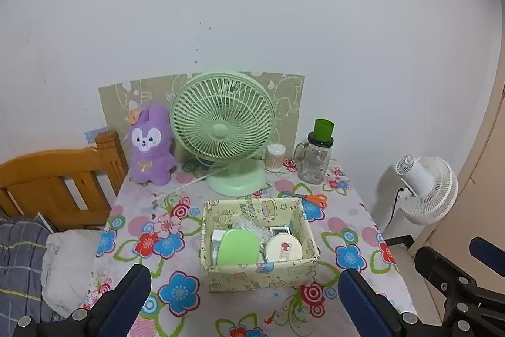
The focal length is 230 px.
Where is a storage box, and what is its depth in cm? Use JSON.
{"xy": [268, 212], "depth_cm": 47.6}
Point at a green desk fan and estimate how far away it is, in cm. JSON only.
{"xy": [222, 115], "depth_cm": 40.6}
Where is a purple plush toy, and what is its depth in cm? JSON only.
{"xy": [150, 162], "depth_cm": 58.5}
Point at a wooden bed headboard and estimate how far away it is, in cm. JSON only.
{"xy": [50, 190], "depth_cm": 67.2}
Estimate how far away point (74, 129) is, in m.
0.569
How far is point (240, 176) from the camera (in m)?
0.638
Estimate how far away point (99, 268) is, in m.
0.426
